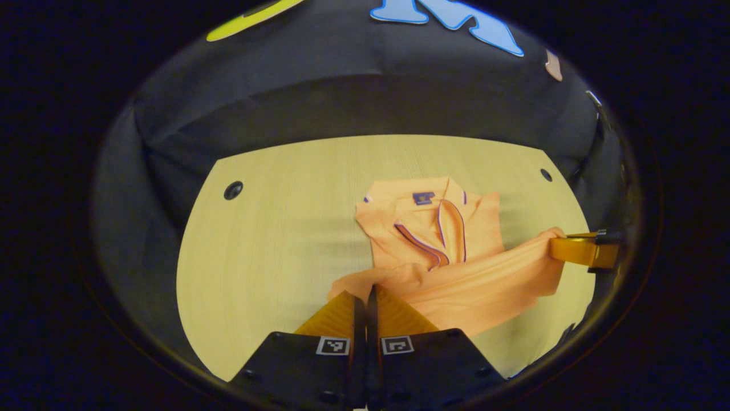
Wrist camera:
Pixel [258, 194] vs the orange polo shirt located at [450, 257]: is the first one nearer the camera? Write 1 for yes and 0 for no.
0
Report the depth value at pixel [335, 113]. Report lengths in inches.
Pixel [335, 113] sits about 16 inches away.
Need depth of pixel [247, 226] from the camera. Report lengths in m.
Depth: 0.34 meters.
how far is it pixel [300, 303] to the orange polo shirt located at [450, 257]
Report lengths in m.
Close to 0.26 meters.
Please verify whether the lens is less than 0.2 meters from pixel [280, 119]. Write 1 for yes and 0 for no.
0
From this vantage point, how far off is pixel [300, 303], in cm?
The camera is 24 centimeters from pixel [300, 303].
